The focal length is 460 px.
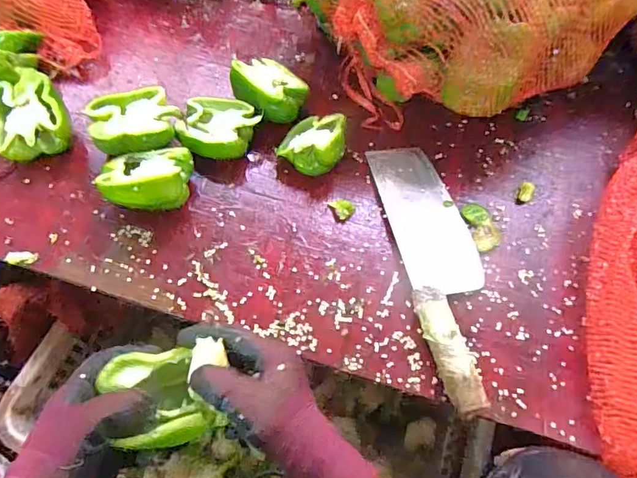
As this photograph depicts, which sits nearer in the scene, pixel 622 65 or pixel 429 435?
pixel 429 435

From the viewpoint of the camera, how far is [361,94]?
0.617 meters

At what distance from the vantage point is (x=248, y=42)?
68.7 cm

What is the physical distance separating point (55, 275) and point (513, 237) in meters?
0.514

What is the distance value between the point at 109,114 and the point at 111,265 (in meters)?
0.179

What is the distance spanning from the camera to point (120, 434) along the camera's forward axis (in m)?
0.317

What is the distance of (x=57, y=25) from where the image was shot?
61.1 cm

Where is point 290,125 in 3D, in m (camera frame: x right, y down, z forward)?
(-0.036, -0.142, 0.578)

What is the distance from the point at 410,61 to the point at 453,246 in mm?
221

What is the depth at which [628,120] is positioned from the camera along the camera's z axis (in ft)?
2.154

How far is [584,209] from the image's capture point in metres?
0.572

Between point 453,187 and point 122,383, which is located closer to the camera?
point 122,383

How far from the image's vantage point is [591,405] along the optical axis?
453 mm

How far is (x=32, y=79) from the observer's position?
21.23 inches

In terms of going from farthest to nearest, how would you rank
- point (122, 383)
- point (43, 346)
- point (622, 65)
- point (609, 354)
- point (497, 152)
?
point (622, 65) > point (497, 152) > point (43, 346) > point (609, 354) > point (122, 383)

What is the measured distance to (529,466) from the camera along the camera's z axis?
35.0 centimetres

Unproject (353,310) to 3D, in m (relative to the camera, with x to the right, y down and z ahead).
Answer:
(0.036, 0.075, 0.480)

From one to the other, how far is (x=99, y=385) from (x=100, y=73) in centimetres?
48.8

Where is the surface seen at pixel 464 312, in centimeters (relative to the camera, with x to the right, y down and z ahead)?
(15.7, 7.9, 49.6)

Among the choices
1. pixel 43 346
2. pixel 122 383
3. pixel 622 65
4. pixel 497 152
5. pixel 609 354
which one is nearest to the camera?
pixel 122 383

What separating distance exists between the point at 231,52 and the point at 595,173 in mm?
524

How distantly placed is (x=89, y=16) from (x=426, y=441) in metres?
0.746

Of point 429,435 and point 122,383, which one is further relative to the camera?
point 429,435
